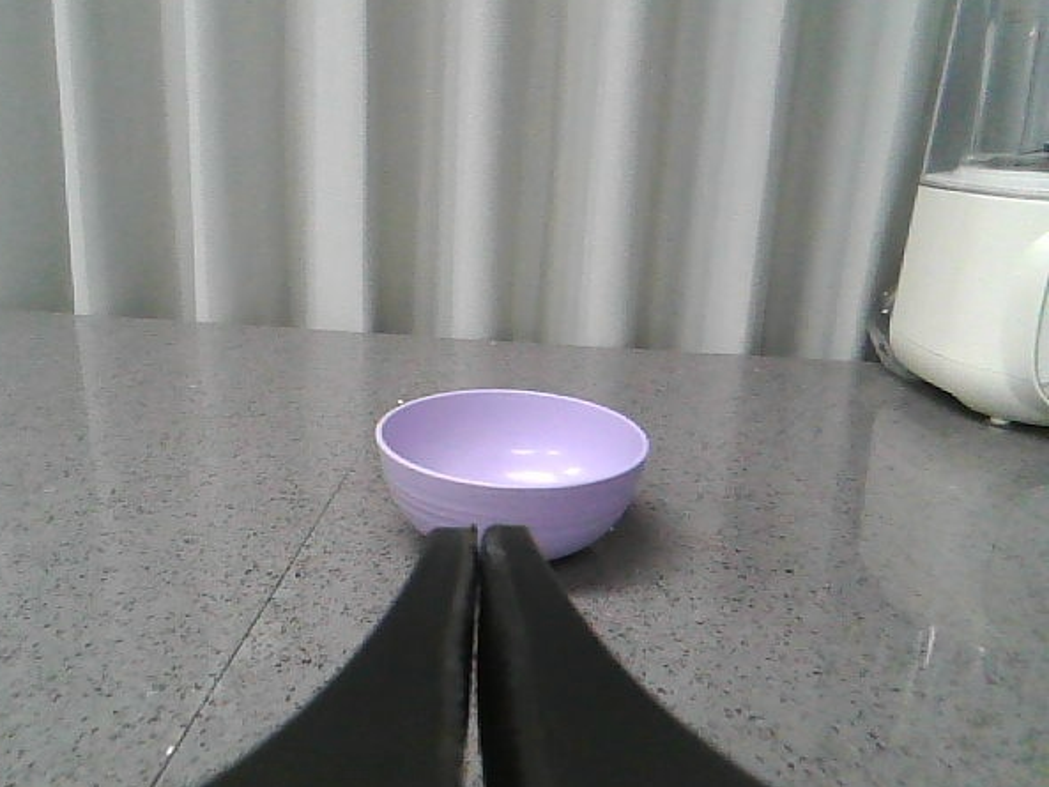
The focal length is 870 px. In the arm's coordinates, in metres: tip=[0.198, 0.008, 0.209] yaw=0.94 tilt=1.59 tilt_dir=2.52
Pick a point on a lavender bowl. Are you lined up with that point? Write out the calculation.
Lavender bowl: pixel (547, 462)
Spot straight below the gripper: below the image
Error right in the image ≈ 0.044 m
Error up in the image ≈ 0.330 m
Image right, in the arm's axes = (cos(yaw), sin(yaw)) = (cos(0.94), sin(0.94)) = (0.590, 0.808)
Image up, in the arm's axes = (-sin(yaw), cos(yaw)) = (-0.808, 0.590)
Move = error right × image right + error up × image up = 0.044 × (0.590, 0.808) + 0.330 × (-0.808, 0.590) = (-0.241, 0.230) m
Goal = tip + move = (0.198, 0.008) + (-0.241, 0.230) = (-0.043, 0.238) m
Distance to move = √((-0.241)² + 0.230²) = 0.333 m
Lined up (within 0.02 m)? 0.333 ≥ 0.02, so no
